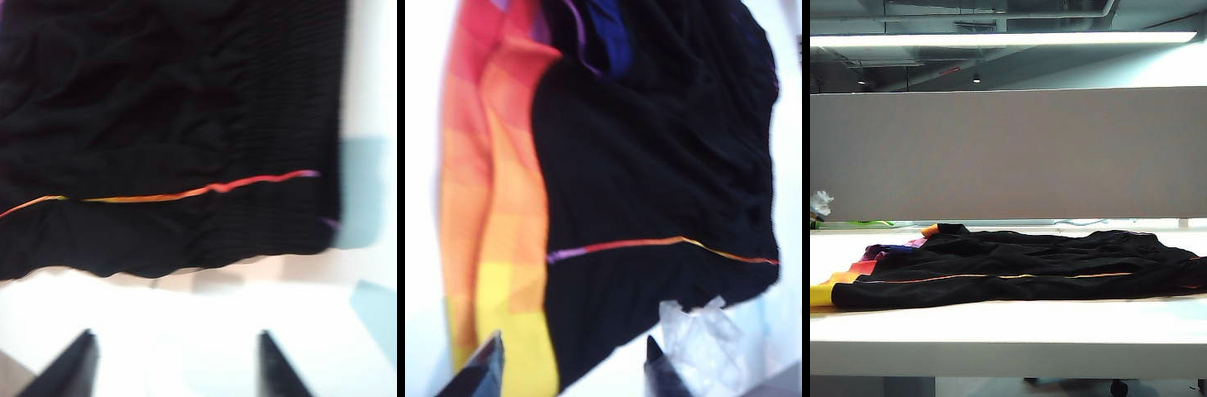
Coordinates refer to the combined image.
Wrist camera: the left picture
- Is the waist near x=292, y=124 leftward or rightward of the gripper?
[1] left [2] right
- [2]
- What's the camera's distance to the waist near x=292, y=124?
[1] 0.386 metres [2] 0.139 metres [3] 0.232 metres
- [2]
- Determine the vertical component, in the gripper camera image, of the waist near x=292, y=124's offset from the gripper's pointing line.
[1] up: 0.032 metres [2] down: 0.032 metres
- [1]
